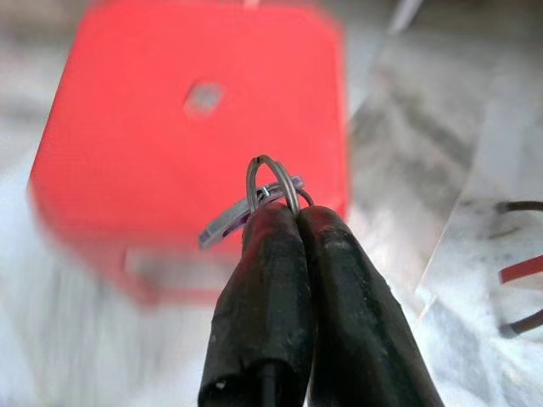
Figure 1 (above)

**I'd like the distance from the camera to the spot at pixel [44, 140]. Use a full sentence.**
Looking through the camera, the spot at pixel [44, 140] is about 28.7 centimeters away.

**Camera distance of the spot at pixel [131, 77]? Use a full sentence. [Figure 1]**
Measured from the camera, the spot at pixel [131, 77] is 31.5 centimeters away.

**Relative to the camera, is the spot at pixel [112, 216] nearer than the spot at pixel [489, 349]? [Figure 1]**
Yes.

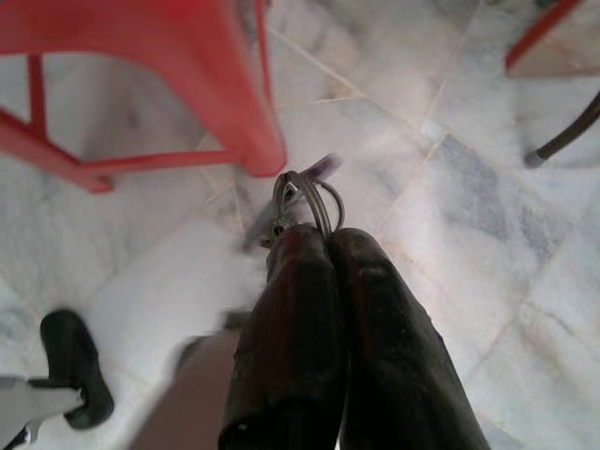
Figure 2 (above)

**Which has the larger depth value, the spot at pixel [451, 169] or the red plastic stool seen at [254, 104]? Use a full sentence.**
Measured from the camera, the farther of the spot at pixel [451, 169] and the red plastic stool seen at [254, 104] is the spot at pixel [451, 169].

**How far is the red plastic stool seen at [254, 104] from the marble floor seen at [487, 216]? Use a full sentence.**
In the real scene, the red plastic stool seen at [254, 104] and the marble floor seen at [487, 216] are separated by 45.7 centimeters, point to point.

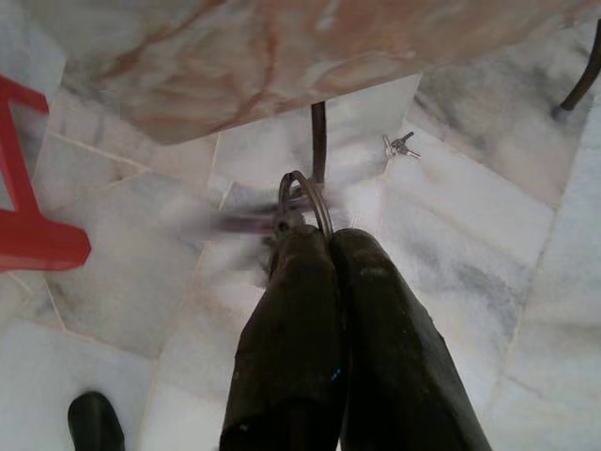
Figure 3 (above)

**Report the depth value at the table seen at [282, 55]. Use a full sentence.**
Looking through the camera, the table seen at [282, 55] is about 33.4 centimeters away.

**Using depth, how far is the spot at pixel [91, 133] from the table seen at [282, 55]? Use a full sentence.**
distance from the spot at pixel [91, 133] to the table seen at [282, 55] is roughly 51.2 centimeters

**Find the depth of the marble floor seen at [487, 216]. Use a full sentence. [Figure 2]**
Looking through the camera, the marble floor seen at [487, 216] is about 63.2 centimeters away.

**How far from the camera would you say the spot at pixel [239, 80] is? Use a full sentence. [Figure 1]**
From where the picture was taken, the spot at pixel [239, 80] is about 31.8 centimeters away.

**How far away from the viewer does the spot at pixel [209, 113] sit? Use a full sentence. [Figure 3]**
The scene depth at the spot at pixel [209, 113] is 38.6 centimeters.

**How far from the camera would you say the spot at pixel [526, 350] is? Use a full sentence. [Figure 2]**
The z-distance from the camera to the spot at pixel [526, 350] is 62.5 centimeters.

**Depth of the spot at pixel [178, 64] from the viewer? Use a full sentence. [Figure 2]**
Along the camera's viewing axis, the spot at pixel [178, 64] is 25.0 centimeters out.

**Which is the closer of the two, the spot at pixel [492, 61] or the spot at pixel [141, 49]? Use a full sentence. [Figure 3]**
Between the spot at pixel [492, 61] and the spot at pixel [141, 49], the one more in the foreground is the spot at pixel [141, 49].

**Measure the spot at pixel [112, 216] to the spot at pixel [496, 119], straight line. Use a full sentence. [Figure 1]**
The Euclidean distance from the spot at pixel [112, 216] to the spot at pixel [496, 119] measures 96.8 centimeters.

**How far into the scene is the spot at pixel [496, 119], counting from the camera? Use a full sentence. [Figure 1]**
The spot at pixel [496, 119] has a depth from the camera of 87.9 centimeters.

